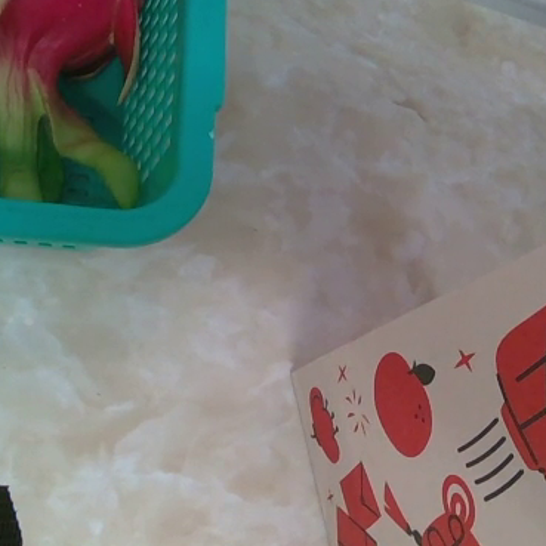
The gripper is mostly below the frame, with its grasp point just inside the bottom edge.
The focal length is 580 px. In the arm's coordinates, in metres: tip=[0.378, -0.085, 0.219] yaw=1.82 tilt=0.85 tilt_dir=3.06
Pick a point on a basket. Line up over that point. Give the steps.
Basket: pixel (182, 126)
Where the gripper would land: (150, 514)
Error right in the picture ≈ -0.013 m (measured parallel to the ground, though from here the point appears right of the landing spot)
Error up in the picture ≈ 0.140 m
Picture right, in the arm's axes = (cos(yaw), sin(yaw)) = (cos(1.82), sin(1.82)) = (-0.247, 0.969)
Picture up, in the arm's axes = (-sin(yaw), cos(yaw)) = (-0.969, -0.247)
Move = error right × picture right + error up × picture up = -0.013 × (-0.247, 0.969) + 0.140 × (-0.969, -0.247) = (-0.132, -0.047) m
New position = tip + move = (0.378, -0.085) + (-0.132, -0.047) = (0.246, -0.132) m
Length of the move = √((-0.132)² + (-0.047)²) = 0.140 m
Lined up already (within 0.02 m)? 0.140 ≥ 0.02, so no
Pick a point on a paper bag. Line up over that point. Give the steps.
Paper bag: pixel (545, 437)
Where the gripper would land: (150, 514)
Error right in the picture ≈ 0.082 m
Error up in the picture ≈ 0.021 m
Picture right, in the arm's axes = (cos(yaw), sin(yaw)) = (cos(1.82), sin(1.82)) = (-0.247, 0.969)
Picture up, in the arm's axes = (-sin(yaw), cos(yaw)) = (-0.969, -0.247)
Move = error right × picture right + error up × picture up = 0.082 × (-0.247, 0.969) + 0.021 × (-0.969, -0.247) = (-0.041, 0.074) m
New position = tip + move = (0.378, -0.085) + (-0.041, 0.074) = (0.337, -0.011) m
Length of the move = √((-0.041)² + 0.074²) = 0.085 m
Lined up already (within 0.02 m)? 0.085 ≥ 0.02, so no
